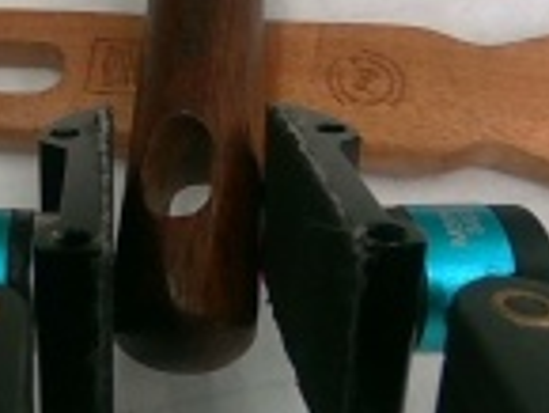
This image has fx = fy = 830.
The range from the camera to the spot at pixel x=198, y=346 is 9.0 cm.
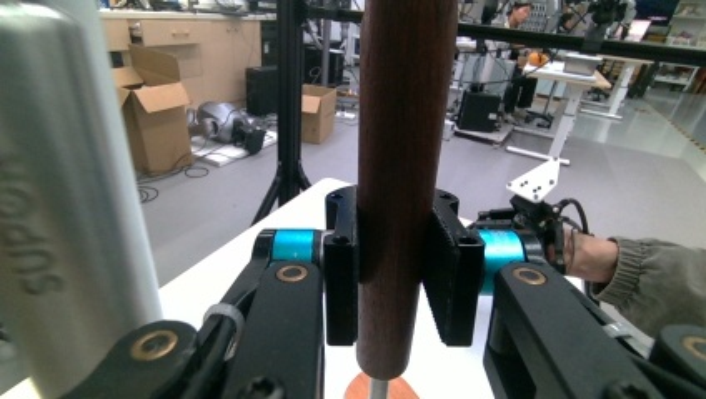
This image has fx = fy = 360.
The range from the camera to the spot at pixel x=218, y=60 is 301.7 cm.
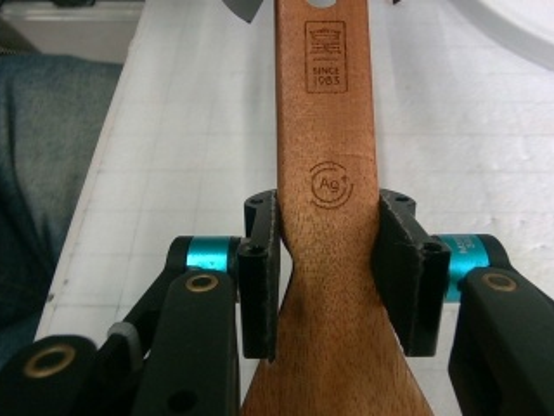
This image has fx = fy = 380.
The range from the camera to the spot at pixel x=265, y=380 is 8.1 cm.
